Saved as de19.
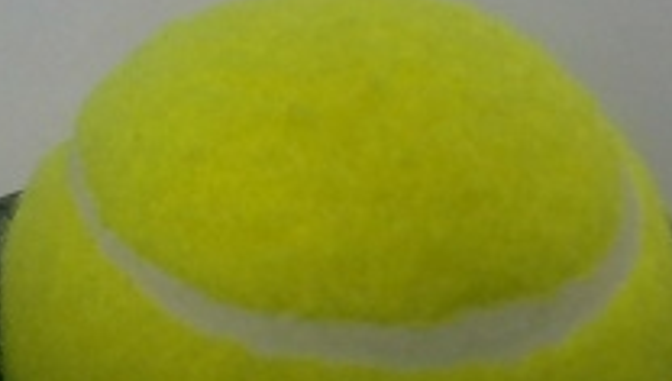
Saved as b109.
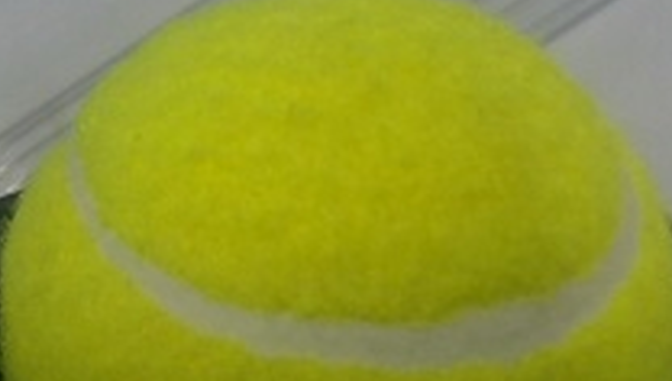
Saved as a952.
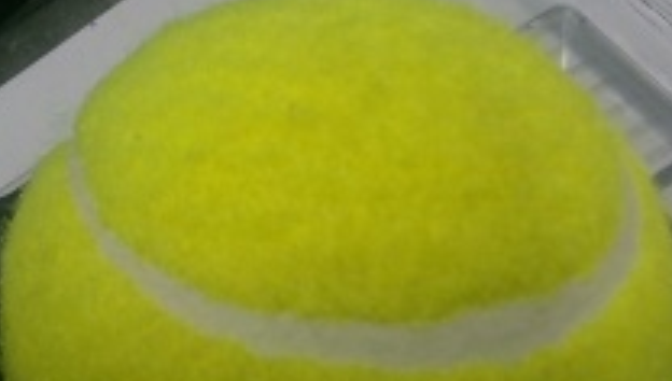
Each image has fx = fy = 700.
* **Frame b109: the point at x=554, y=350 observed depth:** 5.7 cm.
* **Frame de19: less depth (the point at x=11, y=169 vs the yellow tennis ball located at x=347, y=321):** The yellow tennis ball located at x=347, y=321.
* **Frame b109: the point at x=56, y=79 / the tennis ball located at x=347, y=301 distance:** 23.1 cm.
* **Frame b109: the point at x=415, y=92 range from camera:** 6.5 cm.
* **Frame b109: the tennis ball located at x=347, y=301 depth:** 5.4 cm.
